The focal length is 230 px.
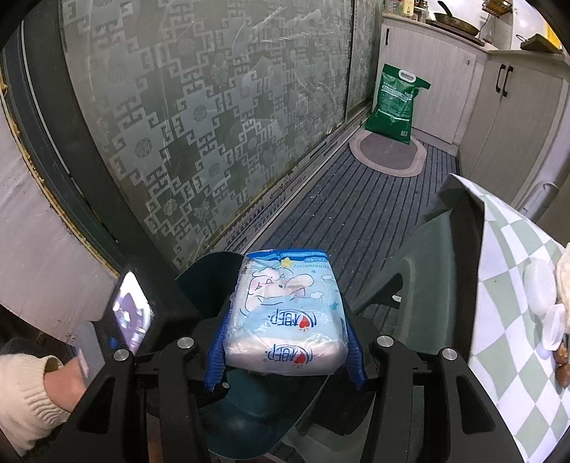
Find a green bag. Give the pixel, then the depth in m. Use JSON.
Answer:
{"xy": [394, 104], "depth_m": 0.966}

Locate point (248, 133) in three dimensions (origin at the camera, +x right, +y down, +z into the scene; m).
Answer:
(-0.076, -0.203, 0.434)

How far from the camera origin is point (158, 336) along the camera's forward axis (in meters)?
0.11

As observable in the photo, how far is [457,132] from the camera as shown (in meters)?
0.93

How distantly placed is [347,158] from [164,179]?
81.0cm

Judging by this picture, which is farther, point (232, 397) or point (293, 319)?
point (232, 397)

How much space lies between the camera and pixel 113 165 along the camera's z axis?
223 millimetres

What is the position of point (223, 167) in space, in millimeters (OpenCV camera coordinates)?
(-120, -126, 421)

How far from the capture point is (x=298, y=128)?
60.6 centimetres

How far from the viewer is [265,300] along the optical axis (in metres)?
0.10

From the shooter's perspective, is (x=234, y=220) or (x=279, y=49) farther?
(x=234, y=220)

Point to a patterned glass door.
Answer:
(211,112)

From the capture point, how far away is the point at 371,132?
1.12 m

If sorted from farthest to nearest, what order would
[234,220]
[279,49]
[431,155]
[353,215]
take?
1. [431,155]
2. [353,215]
3. [234,220]
4. [279,49]

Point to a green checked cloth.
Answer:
(514,285)

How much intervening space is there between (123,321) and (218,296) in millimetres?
235

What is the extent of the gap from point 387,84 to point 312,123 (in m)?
0.69

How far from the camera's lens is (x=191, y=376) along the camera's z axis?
6.0 centimetres

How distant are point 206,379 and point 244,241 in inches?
20.86

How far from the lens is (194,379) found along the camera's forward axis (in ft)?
0.20
